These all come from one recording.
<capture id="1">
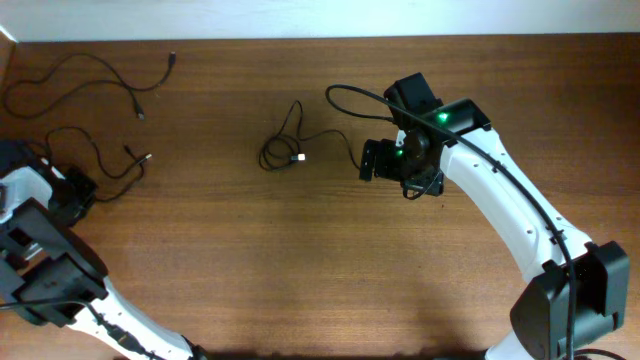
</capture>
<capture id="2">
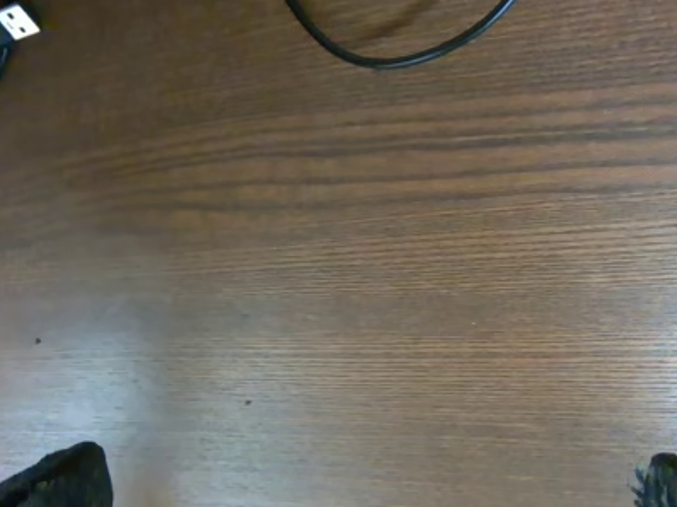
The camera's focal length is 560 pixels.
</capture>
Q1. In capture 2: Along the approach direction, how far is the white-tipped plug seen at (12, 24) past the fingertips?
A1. About 17.3 cm, forward only.

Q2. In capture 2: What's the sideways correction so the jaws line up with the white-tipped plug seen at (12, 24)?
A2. 15.2 cm to the left.

